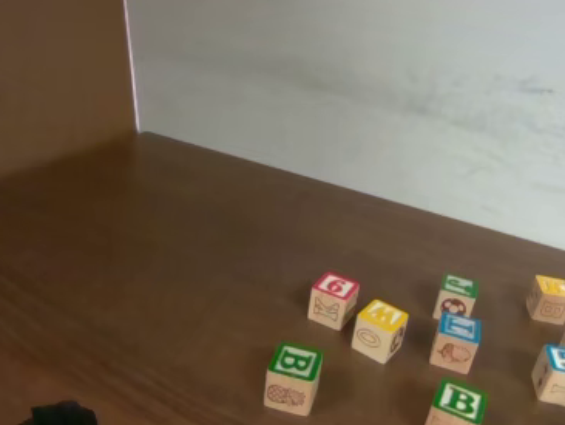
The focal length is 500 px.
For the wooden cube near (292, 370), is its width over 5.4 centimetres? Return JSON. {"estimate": false}
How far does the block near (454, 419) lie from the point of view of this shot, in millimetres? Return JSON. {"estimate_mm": 299}
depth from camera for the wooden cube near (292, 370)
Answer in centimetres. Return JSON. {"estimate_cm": 31.0}
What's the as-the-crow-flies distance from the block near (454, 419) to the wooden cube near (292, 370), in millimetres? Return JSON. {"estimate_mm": 102}
